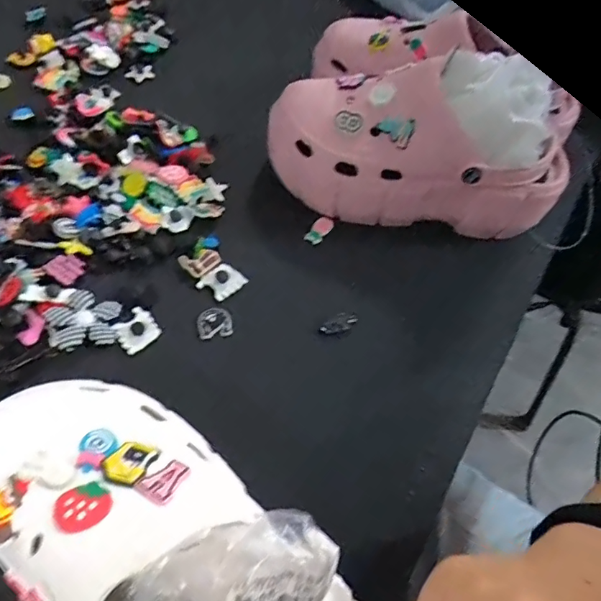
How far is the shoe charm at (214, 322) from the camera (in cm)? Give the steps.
Edge pixels: (195, 324), (233, 324)
Physical span ≈ 2.9 cm
Apparent span = 233 − 195 = 38 px
Focal length ≈ 510 px
Distance from the camera = focal length × physical span / apparent span = 510 × 2.9 / 38 = 38.9 cm
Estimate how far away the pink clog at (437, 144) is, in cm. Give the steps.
Edge pixels: (267, 126), (568, 158)
Physical span ≈ 26.8 cm
Apparent span = √((568 − 267)² + (158 − 126)²) = 303 px
Distance from the camera = focal length × physical span / apparent span = 510 × 26.8 / 303 = 45.1 cm
